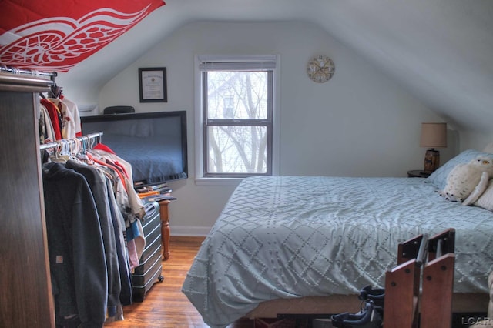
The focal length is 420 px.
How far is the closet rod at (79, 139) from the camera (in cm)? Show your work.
Edge pixels: (39, 148), (103, 133)
Actual size ≈ 33.9 cm
Size in pixels = √((103 - 39)² + (148 - 133)²) = 66 px
Depth = focal length × actual size / size in pixels = 420 × 33.9 / 66 = 215.7 cm
